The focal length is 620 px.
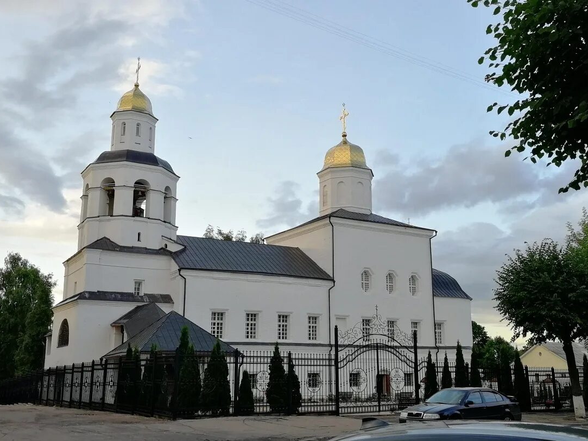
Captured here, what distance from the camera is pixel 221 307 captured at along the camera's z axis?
109ft

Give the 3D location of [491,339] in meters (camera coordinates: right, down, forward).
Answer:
(24.69, 14.90, 76.55)

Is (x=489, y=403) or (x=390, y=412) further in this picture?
(x=390, y=412)

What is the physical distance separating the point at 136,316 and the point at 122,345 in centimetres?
317

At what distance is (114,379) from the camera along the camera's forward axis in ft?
71.0

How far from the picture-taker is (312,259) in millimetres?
38265

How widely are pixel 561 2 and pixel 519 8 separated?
4.34 ft

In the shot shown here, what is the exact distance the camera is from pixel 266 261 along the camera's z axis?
36.4 metres

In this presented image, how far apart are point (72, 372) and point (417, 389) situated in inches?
520

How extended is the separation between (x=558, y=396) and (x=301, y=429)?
13342 mm

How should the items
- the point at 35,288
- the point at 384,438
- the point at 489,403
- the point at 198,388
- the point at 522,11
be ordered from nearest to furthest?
the point at 384,438, the point at 522,11, the point at 489,403, the point at 198,388, the point at 35,288

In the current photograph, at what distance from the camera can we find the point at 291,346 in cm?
3398

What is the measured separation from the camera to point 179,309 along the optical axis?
105 feet

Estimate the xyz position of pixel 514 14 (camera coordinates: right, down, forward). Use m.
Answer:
(3.70, -3.44, 10.24)

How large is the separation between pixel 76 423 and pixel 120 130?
74.7ft

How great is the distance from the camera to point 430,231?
132ft

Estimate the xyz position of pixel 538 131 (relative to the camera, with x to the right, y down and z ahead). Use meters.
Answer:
(4.13, -1.51, 10.32)

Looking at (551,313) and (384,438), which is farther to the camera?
(551,313)

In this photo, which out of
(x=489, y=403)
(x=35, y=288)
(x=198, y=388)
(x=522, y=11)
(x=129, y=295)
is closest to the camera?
(x=522, y=11)

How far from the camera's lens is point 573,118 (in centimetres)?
840

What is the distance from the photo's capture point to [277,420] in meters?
18.1

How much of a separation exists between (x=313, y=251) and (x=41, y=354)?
2531cm

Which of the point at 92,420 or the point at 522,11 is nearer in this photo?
the point at 522,11
